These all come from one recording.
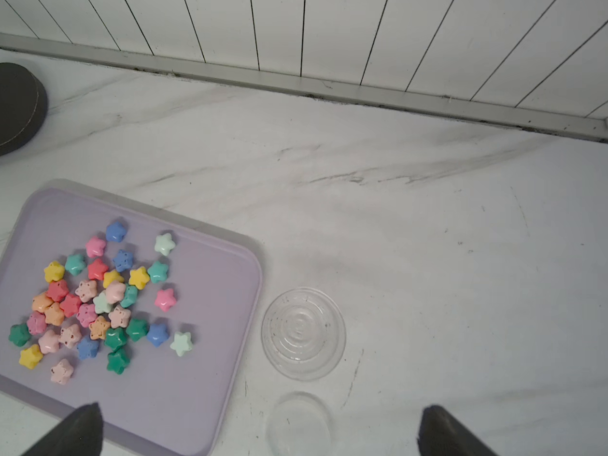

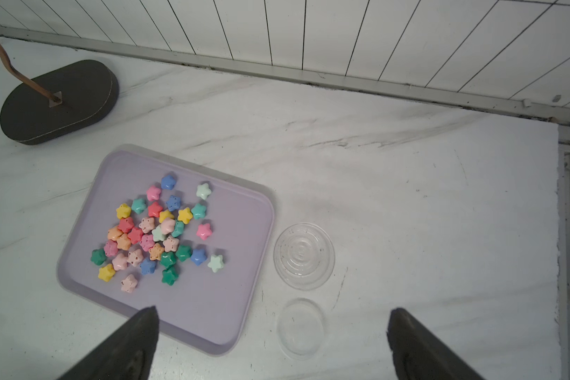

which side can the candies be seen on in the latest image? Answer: left
